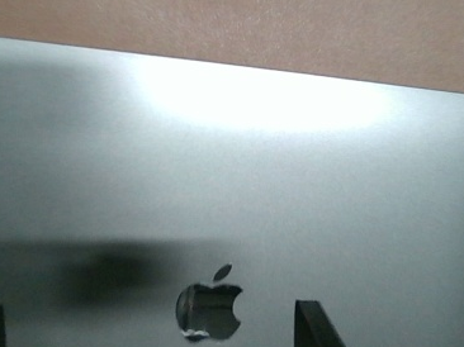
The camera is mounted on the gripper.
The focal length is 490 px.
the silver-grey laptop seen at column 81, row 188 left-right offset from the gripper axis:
Left: 3.2 cm.
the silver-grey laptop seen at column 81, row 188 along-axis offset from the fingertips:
4.2 cm.
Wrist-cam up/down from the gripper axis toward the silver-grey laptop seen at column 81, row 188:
Up.
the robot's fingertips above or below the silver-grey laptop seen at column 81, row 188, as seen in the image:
Below.
